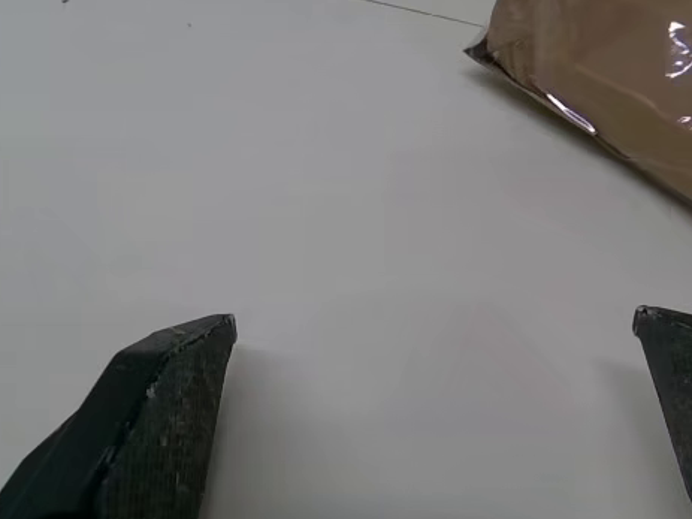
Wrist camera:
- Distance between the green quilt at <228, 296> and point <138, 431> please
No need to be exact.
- not in frame
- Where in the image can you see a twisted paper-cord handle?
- no twisted paper-cord handle visible
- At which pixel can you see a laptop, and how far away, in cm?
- no laptop visible
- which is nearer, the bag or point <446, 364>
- point <446, 364>
